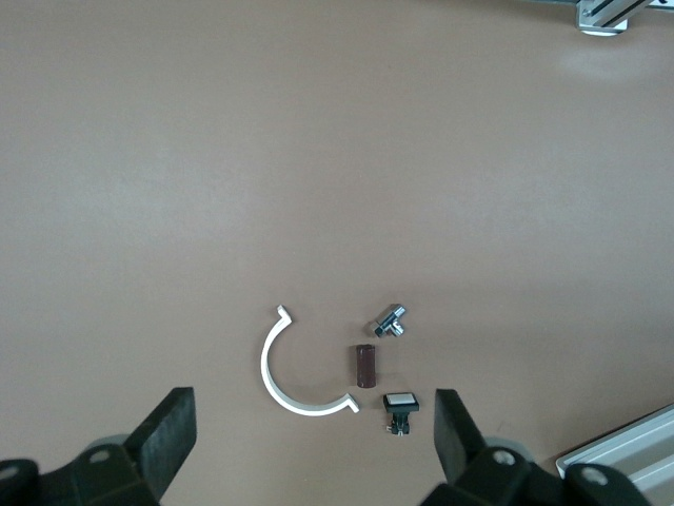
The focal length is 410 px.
farther from camera: pixel column 26, row 96 or pixel column 649, row 326? Tell me briefly. That would be pixel column 649, row 326.
dist pixel column 548, row 237 to pixel column 649, row 326? Tell me briefly. Roughly 23.8 cm.
From pixel column 303, row 343, how far is pixel column 210, row 47? Tell me briefly. Just about 46.2 cm.
Find the distance between pixel column 52, row 192 and the camera. Tell me briefly. Pixel column 52, row 192 sits about 58.7 cm away.
Please report the distance between the lens and pixel column 210, row 47. Tell me briefly. Pixel column 210, row 47 sits about 59.6 cm away.
I'm wondering how far pixel column 26, row 96 is from pixel column 52, row 192. Tell me briefly. It comes to 13.8 cm.
Guess how far pixel column 548, row 237 is from the lens. Tell me briefly. About 65.9 cm.
Give me the range from the camera to pixel column 529, row 324. Tell me briefly. It's about 66.3 cm away.
